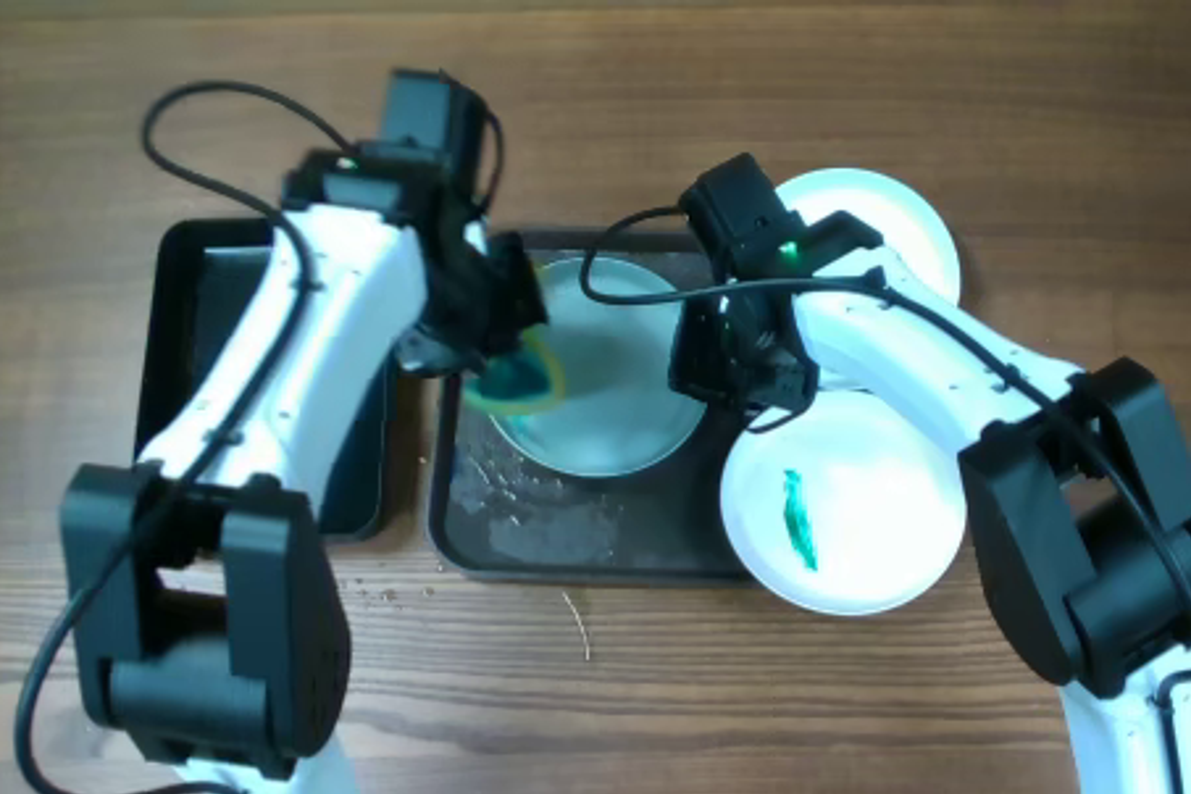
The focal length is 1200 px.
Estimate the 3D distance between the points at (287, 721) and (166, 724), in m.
0.053
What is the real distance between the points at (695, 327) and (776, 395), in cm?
7.6
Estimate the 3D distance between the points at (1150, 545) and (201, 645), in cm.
40.7
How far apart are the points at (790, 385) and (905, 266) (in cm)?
22.4
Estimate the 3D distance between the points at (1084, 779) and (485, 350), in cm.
45.1
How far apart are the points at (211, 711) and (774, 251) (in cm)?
39.0
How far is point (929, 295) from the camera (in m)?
0.620
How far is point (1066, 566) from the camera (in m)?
0.520
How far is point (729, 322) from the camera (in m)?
0.826
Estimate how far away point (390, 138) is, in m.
0.668
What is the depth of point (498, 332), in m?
0.773
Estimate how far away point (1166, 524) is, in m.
0.529
